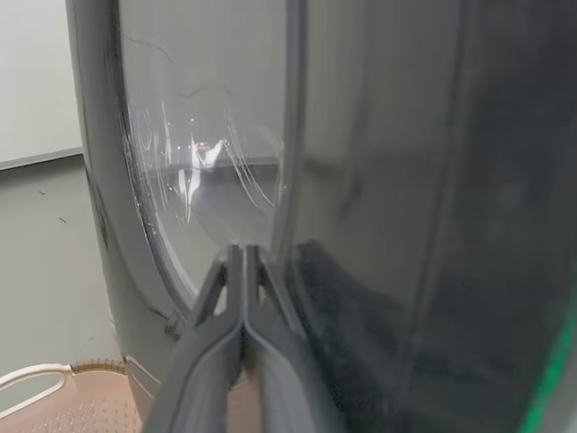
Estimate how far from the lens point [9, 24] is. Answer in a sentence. Point [9, 24] lies at roughly 85.6 centimetres from the camera.
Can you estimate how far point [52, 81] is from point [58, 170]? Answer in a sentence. Measured in 3D, the distance from point [58, 170] to point [52, 81] is 20.7 centimetres.
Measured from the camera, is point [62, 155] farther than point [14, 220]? yes
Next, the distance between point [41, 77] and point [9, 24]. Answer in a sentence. distance from point [41, 77] to point [9, 24] is roughly 12.5 centimetres
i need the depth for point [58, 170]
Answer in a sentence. The z-distance from the camera to point [58, 170] is 100.1 centimetres.
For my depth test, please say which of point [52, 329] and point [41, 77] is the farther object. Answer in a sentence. Between point [52, 329] and point [41, 77], the greater distance from the camera belongs to point [41, 77].
